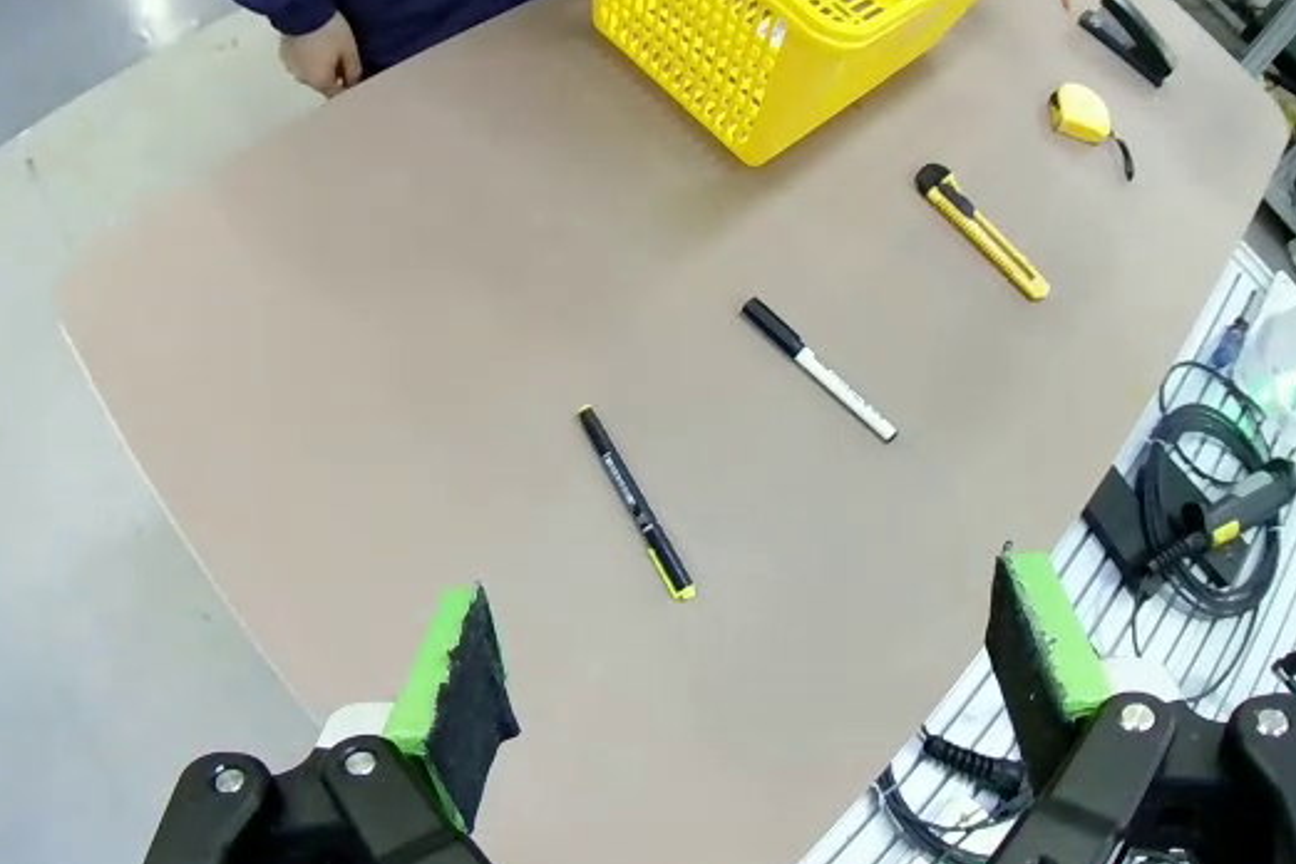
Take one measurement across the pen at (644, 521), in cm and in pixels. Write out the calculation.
True size ≈ 13.4 cm
Edges: (581, 410), (689, 600)
Size in the image = √((689 - 581)² + (600 - 410)²) = 219 px
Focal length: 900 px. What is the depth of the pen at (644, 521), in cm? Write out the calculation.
Depth = focal length · true size / size in the image = 900 · 13.4 / 219 = 55.1 cm
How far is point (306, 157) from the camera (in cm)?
59.9
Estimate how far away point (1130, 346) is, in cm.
70.0
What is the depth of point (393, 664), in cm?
46.2
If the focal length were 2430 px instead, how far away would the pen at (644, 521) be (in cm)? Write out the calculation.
Depth = focal length · true size / size in the image = 2430 · 13.4 / 219 = 148.7 cm
